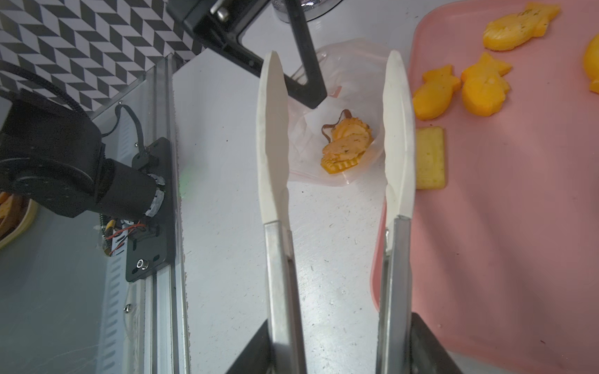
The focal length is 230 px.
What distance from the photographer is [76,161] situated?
258 millimetres

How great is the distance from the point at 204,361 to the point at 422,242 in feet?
0.757

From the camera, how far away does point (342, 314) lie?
0.189 m

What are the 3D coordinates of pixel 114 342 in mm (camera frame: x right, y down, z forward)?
(-213, 171, 293)

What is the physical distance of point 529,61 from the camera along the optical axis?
0.194 meters

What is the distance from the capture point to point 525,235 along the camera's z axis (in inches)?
5.84

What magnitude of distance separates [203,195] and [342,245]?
201 mm

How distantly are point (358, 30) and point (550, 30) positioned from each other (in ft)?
0.647

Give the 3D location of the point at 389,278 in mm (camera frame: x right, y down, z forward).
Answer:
(31, 29, 75)

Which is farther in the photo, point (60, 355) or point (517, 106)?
point (60, 355)

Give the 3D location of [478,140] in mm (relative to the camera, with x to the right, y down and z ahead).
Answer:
(155, -38, 187)

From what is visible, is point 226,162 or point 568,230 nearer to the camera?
point 568,230

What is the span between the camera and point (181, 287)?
0.281 meters

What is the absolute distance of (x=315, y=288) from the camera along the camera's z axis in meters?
0.208

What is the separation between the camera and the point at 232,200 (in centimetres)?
29.5

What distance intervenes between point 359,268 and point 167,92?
1.480ft

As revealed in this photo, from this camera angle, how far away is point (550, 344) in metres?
0.122

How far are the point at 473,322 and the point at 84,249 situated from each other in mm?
499

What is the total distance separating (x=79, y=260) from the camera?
1.252 feet

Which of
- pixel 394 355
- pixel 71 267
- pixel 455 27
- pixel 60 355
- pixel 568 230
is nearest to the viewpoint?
pixel 394 355

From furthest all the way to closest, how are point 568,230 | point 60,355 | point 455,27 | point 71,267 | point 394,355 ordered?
1. point 71,267
2. point 60,355
3. point 455,27
4. point 568,230
5. point 394,355

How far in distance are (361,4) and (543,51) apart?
0.739 feet

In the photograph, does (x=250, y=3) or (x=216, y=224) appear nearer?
(x=250, y=3)
